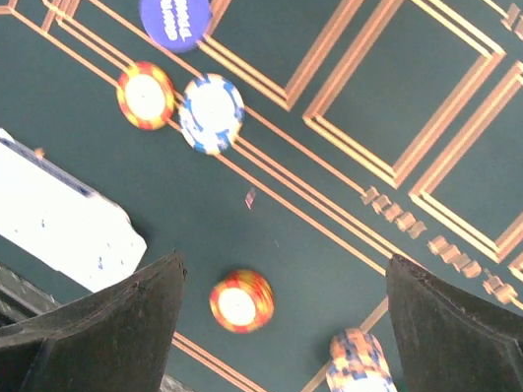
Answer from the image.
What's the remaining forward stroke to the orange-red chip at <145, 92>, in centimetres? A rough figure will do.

About 15 cm along the axis.

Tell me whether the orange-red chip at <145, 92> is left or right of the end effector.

The answer is left.

